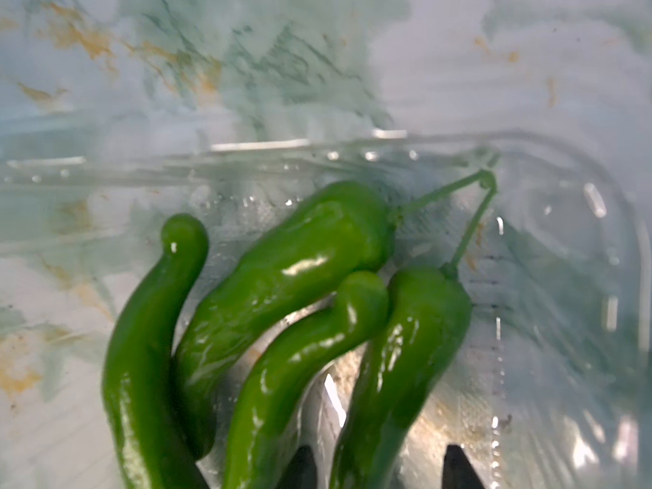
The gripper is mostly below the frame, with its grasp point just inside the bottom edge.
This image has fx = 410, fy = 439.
**How far left/right must the TCP travel to sit in line with the green pepper at <334, 329>? (Unit: centimeters)**
Left 0.7cm.

**Tell me the distance from the camera to the green pepper at <334, 329>. (Unit: centimeters)**
Around 9.4cm.

**In its own camera frame, must the tool tip rise or drop to point straight at the green pepper at <334, 329>?**
Up.

